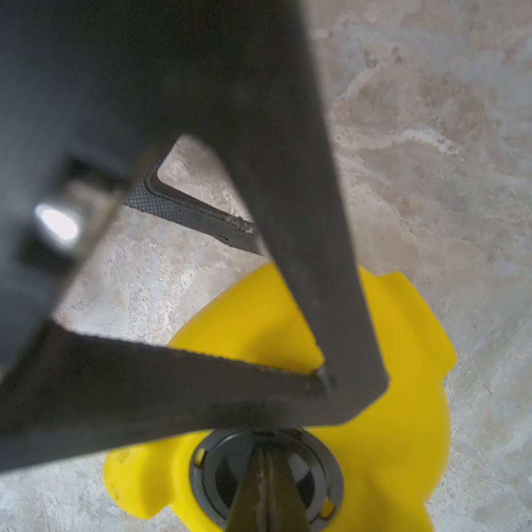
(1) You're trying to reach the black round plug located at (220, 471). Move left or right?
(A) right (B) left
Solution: B
